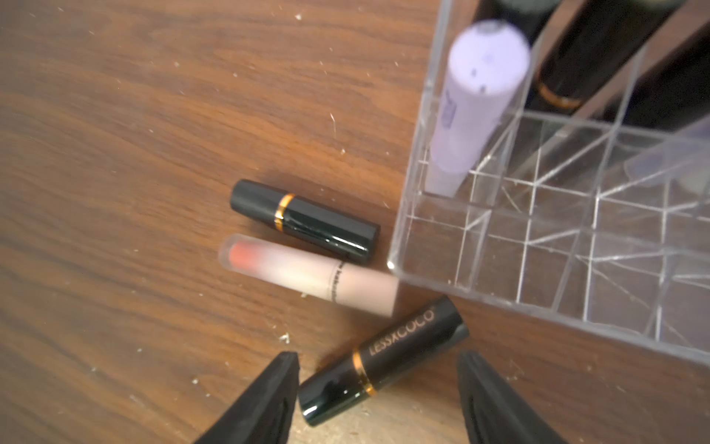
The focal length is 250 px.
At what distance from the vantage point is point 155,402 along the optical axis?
0.136 metres

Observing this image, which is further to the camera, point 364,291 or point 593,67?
point 364,291

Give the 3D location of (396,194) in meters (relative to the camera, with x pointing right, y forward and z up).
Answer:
(0.018, 0.148, 0.016)

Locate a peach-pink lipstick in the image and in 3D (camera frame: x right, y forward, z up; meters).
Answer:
(311,273), at (-0.027, 0.123, -0.023)

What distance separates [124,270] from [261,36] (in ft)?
0.583

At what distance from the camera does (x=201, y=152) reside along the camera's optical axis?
0.169 metres

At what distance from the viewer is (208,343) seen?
0.140 meters

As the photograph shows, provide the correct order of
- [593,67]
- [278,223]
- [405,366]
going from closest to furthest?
[593,67], [405,366], [278,223]

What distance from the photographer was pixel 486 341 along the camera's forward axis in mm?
124

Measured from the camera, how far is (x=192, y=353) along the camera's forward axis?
5.48 inches

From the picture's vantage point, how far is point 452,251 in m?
0.133

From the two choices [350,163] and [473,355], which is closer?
[473,355]

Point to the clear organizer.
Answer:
[538,276]

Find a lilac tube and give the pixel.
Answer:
(476, 99)

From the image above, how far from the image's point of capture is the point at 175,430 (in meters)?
0.132

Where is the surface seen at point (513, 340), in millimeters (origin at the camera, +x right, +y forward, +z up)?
(72, 123, -54)

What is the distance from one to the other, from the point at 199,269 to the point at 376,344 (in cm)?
11.5

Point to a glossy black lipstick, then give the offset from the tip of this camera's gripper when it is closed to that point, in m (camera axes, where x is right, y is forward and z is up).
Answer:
[383, 362], offset (0.007, 0.014, -0.006)

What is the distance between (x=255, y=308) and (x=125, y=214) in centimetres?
11.2

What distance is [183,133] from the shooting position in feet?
0.573

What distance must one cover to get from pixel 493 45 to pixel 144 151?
0.721 ft
